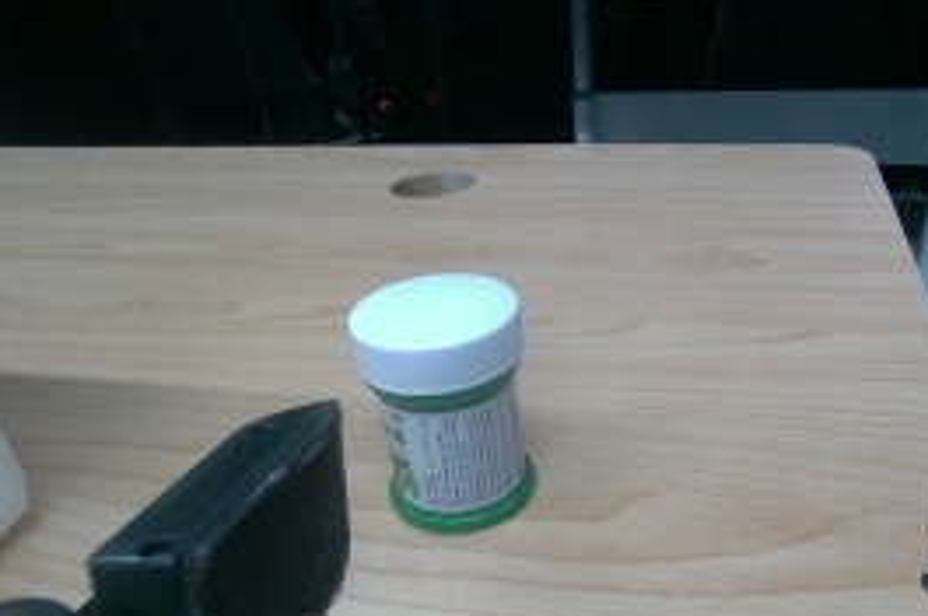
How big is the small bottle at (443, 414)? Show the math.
True span ~ 6.4 cm
Endpoints: (431, 274), (453, 529)
Span in the image = sqrt((453 - 431)**2 + (529 - 274)**2) = 256 px
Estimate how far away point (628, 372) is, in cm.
25.2
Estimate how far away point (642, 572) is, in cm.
17.8
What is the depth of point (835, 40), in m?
1.716
